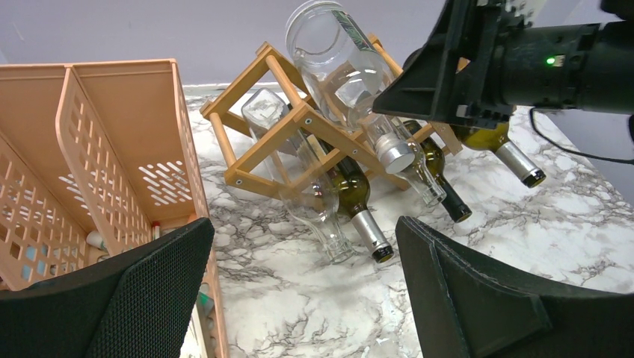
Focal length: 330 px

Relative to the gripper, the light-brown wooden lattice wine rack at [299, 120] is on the left.
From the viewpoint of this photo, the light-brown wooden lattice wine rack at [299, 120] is 33 centimetres away.
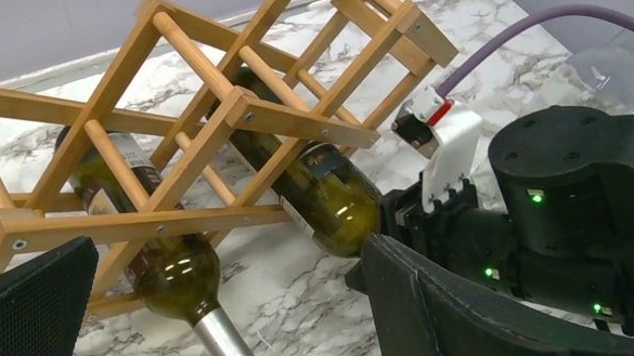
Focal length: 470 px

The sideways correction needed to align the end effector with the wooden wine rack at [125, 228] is 7 centimetres left.
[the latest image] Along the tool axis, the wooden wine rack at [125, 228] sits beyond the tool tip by 9 centimetres.
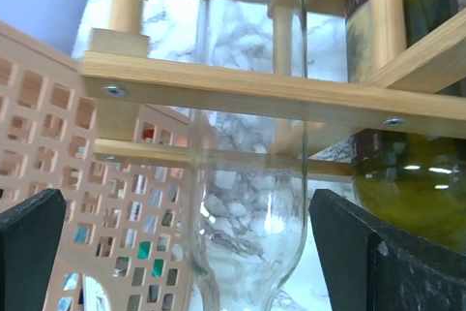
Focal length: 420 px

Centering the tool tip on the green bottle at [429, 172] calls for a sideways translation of 11 centimetres right.
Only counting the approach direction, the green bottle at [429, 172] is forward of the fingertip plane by 3 centimetres.
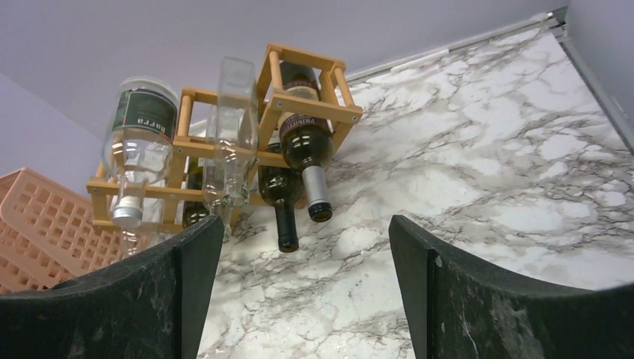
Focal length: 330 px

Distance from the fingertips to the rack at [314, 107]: 29 centimetres.
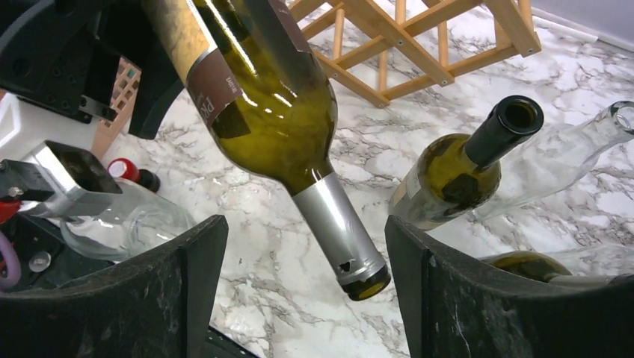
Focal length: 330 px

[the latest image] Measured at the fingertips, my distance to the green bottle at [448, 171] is 18 centimetres.
